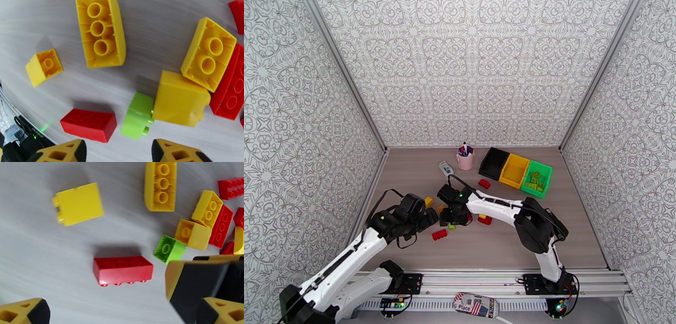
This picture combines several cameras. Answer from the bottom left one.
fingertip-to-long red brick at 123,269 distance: 9.5 centimetres
